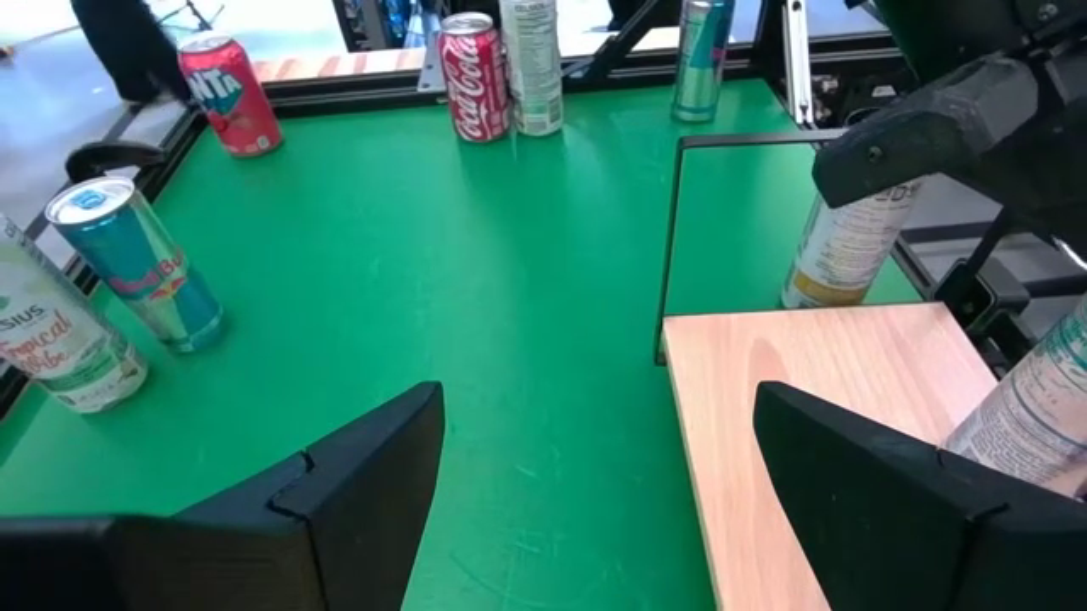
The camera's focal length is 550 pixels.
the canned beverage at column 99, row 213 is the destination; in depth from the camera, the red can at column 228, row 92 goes closer
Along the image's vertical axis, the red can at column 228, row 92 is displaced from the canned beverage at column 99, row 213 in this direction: up.
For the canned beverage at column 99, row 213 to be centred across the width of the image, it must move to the right.
